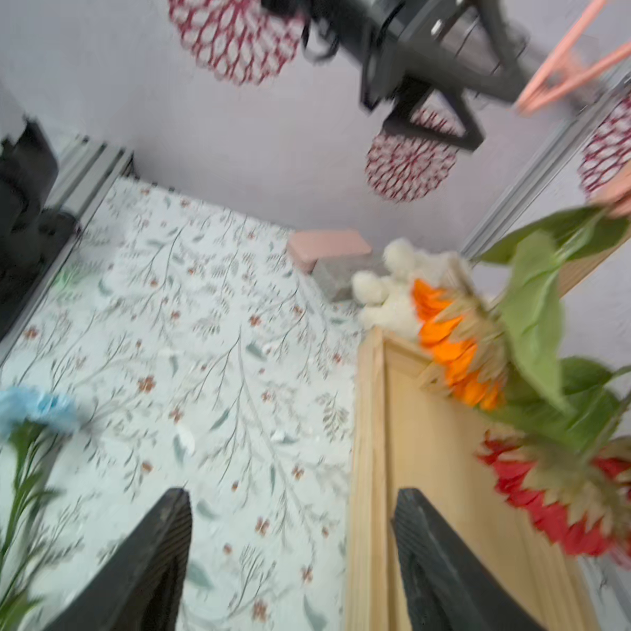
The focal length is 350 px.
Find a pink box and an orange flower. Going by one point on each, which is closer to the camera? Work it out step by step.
Pink box: at (312, 246), depth ~ 61.3 cm
Orange flower: at (462, 338), depth ~ 20.5 cm
Depths: 20.5 < 61.3
Answer: orange flower
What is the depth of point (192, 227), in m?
0.576
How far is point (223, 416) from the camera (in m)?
0.390
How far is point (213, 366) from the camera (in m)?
0.425
